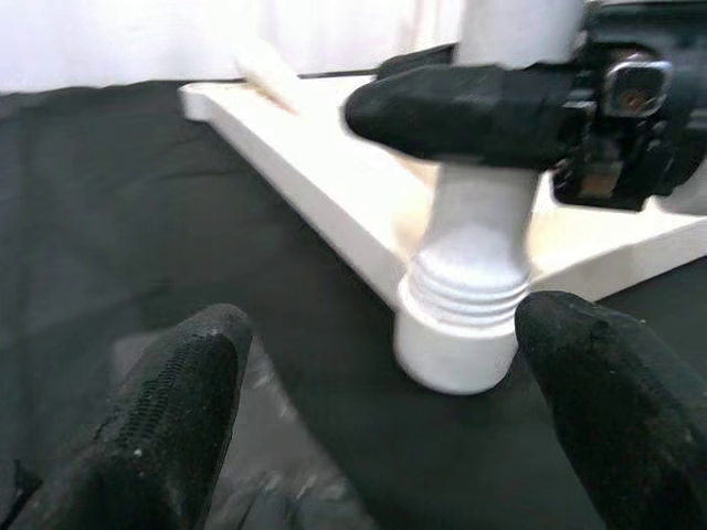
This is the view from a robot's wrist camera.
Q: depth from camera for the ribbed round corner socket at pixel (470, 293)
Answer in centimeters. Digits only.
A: 17
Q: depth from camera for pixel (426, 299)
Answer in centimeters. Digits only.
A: 18
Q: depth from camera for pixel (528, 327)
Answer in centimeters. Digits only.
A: 10
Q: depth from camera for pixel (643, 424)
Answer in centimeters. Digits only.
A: 6
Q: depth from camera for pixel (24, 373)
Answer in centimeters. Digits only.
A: 20
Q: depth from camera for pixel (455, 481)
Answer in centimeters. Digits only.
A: 17
